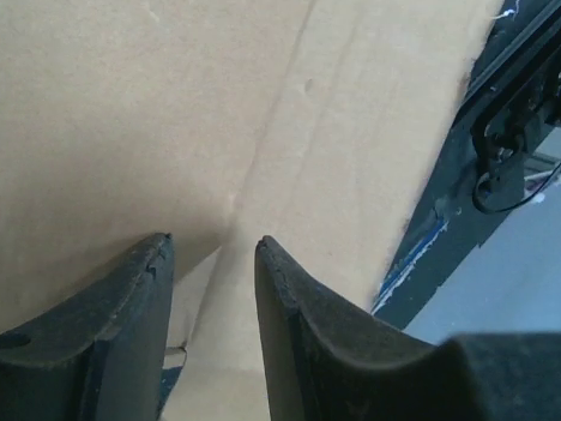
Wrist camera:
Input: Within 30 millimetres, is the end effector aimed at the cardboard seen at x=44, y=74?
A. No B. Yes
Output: A
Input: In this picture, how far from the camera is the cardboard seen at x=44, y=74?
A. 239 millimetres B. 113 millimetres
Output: B
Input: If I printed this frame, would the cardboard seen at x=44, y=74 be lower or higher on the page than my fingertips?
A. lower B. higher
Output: B
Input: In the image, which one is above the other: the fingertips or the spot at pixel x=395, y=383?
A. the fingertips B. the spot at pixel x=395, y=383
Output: A
